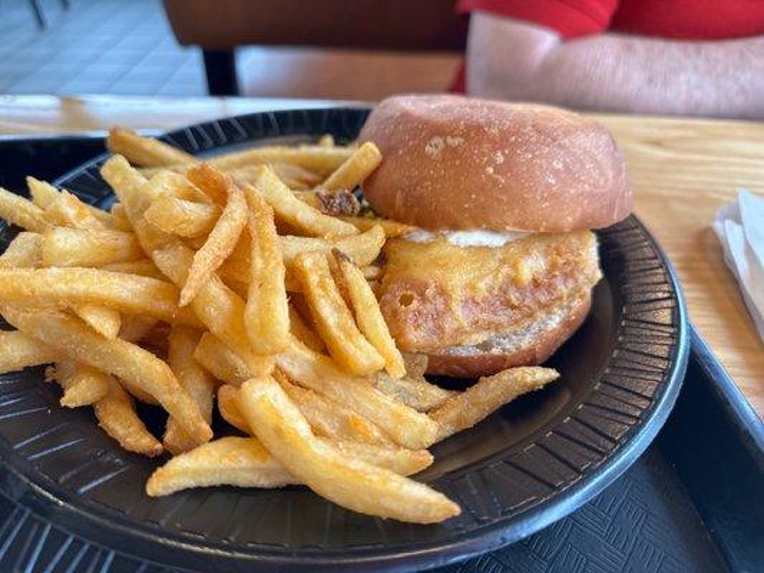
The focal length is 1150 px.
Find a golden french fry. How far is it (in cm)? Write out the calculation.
Location: (331, 463)
Opposite edges: (240, 391), (440, 520)
Size in the image = √((440 − 240)² + (520 − 391)²) = 238 px
Actual size ≈ 7.5 cm
Depth = focal length × actual size ÷ size in the image = 1150 × 7.5 ÷ 238 = 36.2 cm
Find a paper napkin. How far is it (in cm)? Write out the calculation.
Location: (746, 249)
Opposite edges: (740, 189), (761, 340)
Size in the image = √((761 − 740)² + (340 − 189)²) = 152 px
Actual size ≈ 6.8 cm
Depth = focal length × actual size ÷ size in the image = 1150 × 6.8 ÷ 152 = 51.4 cm
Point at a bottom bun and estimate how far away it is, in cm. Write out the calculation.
Location: (513, 344)
Opposite edges: (427, 373), (588, 313)
Size in the image = √((588 − 427)² + (373 − 313)²) = 172 px
Actual size ≈ 6.6 cm
Depth = focal length × actual size ÷ size in the image = 1150 × 6.6 ÷ 172 = 44.1 cm
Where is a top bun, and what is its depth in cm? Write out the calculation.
Location: (492, 165)
Opposite edges: (360, 136), (629, 185)
Size in the image = √((629 − 360)² + (185 − 136)²) = 273 px
Actual size ≈ 10.7 cm
Depth = focal length × actual size ÷ size in the image = 1150 × 10.7 ÷ 273 = 45.1 cm
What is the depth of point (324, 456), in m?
0.361
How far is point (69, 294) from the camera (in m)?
0.387
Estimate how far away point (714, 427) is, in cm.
42.8
